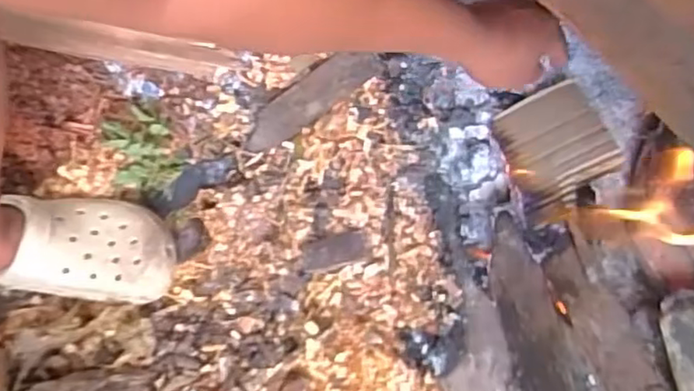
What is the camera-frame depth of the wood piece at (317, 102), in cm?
68.9
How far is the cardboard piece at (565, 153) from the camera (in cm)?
59.8
